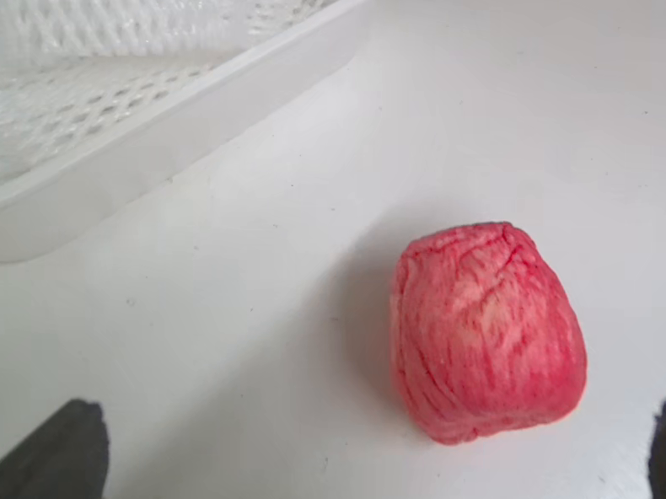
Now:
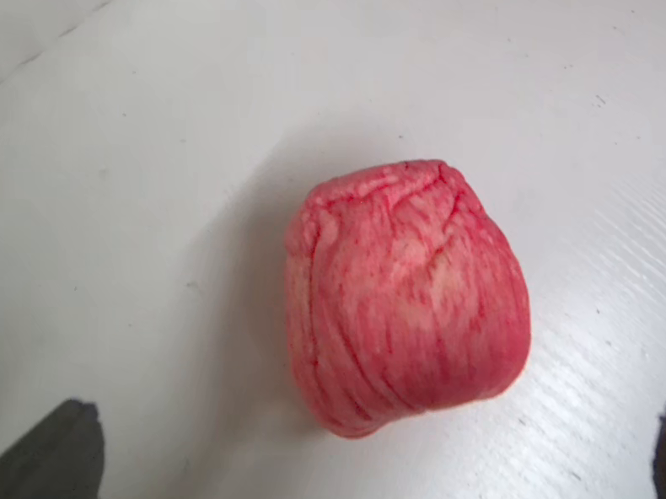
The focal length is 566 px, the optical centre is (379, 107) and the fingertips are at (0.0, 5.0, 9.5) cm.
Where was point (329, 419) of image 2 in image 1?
[420, 421]
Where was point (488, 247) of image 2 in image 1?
[536, 290]
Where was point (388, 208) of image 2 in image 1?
[455, 258]
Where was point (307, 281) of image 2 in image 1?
[398, 312]
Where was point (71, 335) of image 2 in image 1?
[242, 343]
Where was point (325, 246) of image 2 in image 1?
[410, 285]
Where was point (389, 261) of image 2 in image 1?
[451, 297]
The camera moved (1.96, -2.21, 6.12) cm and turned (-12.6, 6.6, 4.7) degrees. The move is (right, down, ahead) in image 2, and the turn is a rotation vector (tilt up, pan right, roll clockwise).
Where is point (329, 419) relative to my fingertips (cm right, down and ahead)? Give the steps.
In image 1: (420, 421)
Lens distortion: small
With the camera's turn undone = (420, 421) rotated by (12.6, -6.6, -4.7) degrees = (372, 272)
Shift in y = 272 - 419 = -147 px
Pixels from centre = 272 - 107 = 165 px
Depth = (focal length * move down - pixels from centre * move ahead) / shift = (566 * (-2.21) - 165 * 6.12) / (-147) = (-1250.86 - 1009.8) / (-147) = -2260.66 / (-147) = 15.4 cm
Right of the camera: about -1.4 cm
Down from the camera: about 8.0 cm
Offset = (right, down, depth) - fingertips = (-1.4, 8.0, 15.4) - (0.0, 5.0, 9.5) = (-1.4, 3.0, 5.9) cm
If I closed now, would that point be between the fingertips? no
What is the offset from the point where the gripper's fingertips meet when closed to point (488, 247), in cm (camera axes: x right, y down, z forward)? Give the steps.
In image 1: (536, 290)
Lens distortion: small
With the camera's turn undone = (536, 290) rotated by (12.6, -6.6, -4.7) degrees = (471, 147)
Shift in y = 147 - 247 = -100 px
Pixels from centre = 147 - 107 = 40 px
Depth = (focal length * move down - pixels from centre * move ahead) / shift = (566 * (-2.21) - 40 * 6.12) / (-100) = (-1250.86 - 244.8) / (-100) = -1495.66 / (-100) = 15.0 cm
Right of the camera: about 2.9 cm
Down from the camera: about 3.5 cm
Offset = (right, down, depth) - fingertips = (2.9, 3.5, 15.0) - (0.0, 5.0, 9.5) = (2.9, -1.5, 5.5) cm
If I closed now, would that point be between the fingertips? no
